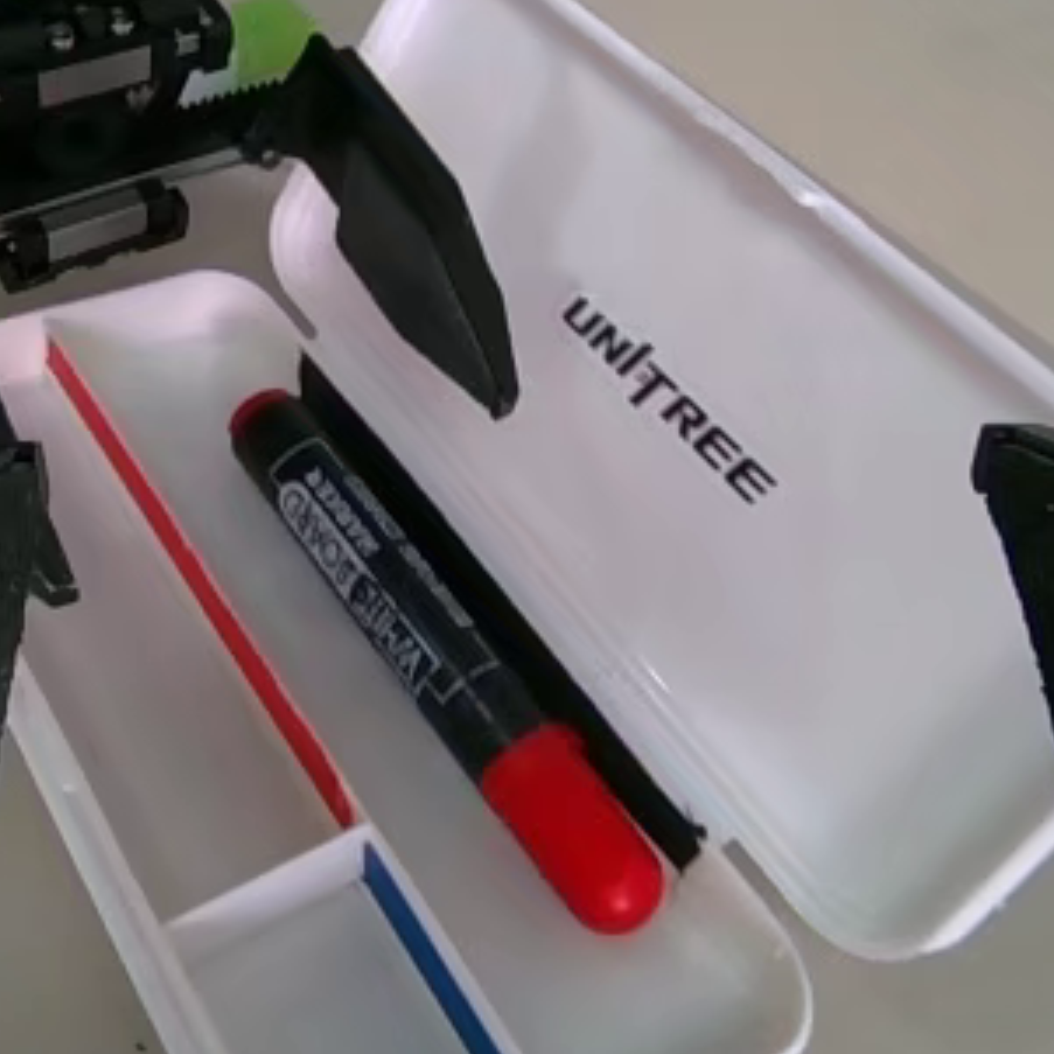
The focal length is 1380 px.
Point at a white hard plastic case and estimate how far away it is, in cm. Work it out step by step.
Pixel: (400, 1038)
Opposite edges: (115, 943), (910, 261)
Size in pixels = sqrt((910 - 115)^2 + (943 - 261)^2) = 1047 px
Physical size: about 16.3 cm
Distance = focal length * physical size / size in pixels = 1380 * 16.3 / 1047 = 21.5 cm
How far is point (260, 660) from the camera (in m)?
0.253
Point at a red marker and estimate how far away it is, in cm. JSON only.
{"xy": [523, 761], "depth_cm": 23.6}
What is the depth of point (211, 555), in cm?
27.7
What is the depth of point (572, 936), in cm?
22.4
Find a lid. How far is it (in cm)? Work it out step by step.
Pixel: (726, 512)
Opposite edges: (530, 613), (887, 243)
Size in pixels = sqrt((887 - 530)^2 + (613 - 243)^2) = 514 px
Physical size: about 9.4 cm
Distance = focal length * physical size / size in pixels = 1380 * 9.4 / 514 = 25.2 cm
